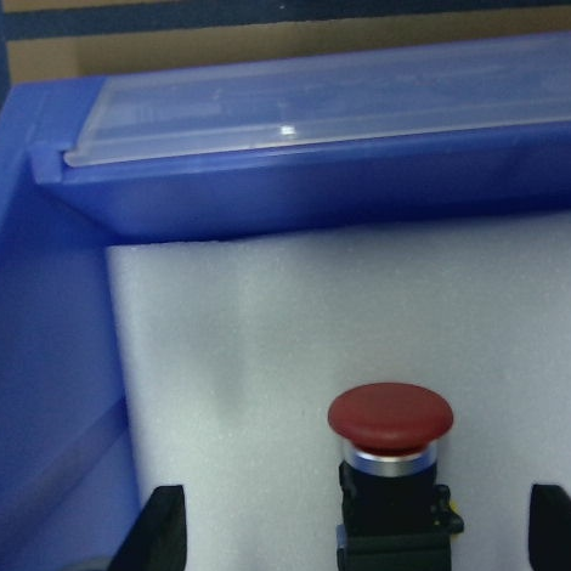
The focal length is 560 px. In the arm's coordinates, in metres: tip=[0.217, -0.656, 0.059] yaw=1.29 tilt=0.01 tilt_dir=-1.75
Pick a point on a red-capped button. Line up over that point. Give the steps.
Red-capped button: pixel (384, 418)
Going straight down, the gripper lands at: (360, 481)
Gap right in the picture ≈ 0.007 m
Gap up in the picture ≈ 0.019 m
Picture right, in the arm's axes = (cos(yaw), sin(yaw)) = (cos(1.29), sin(1.29)) = (0.277, 0.961)
Picture up, in the arm's axes = (-sin(yaw), cos(yaw)) = (-0.961, 0.277)
Move = gap right × picture right + gap up × picture up = 0.007 × (0.277, 0.961) + 0.019 × (-0.961, 0.277) = (-0.016, 0.012) m
Target = tip + move = (0.217, -0.656) + (-0.016, 0.012) = (0.201, -0.644) m
Length of the move = √((-0.016)² + 0.012²) = 0.02000 m
Lined up to begin with (within 0.02 m)? 0.02000 ≥ 0.02, so no
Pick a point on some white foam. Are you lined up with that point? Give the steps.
White foam: pixel (492, 312)
Going straight down, the gripper lands at: (360, 481)
Gap right in the picture ≈ 0.047 m
Gap up in the picture ≈ 0.046 m
Picture right, in the arm's axes = (cos(yaw), sin(yaw)) = (cos(1.29), sin(1.29)) = (0.277, 0.961)
Picture up, in the arm's axes = (-sin(yaw), cos(yaw)) = (-0.961, 0.277)
Move = gap right × picture right + gap up × picture up = 0.047 × (0.277, 0.961) + 0.046 × (-0.961, 0.277) = (-0.031, 0.058) m
Target = tip + move = (0.217, -0.656) + (-0.031, 0.058) = (0.186, -0.598) m
Length of the move = √((-0.031)² + 0.058²) = 0.066 m
Lined up (within 0.02 m)? 0.066 ≥ 0.02, so no
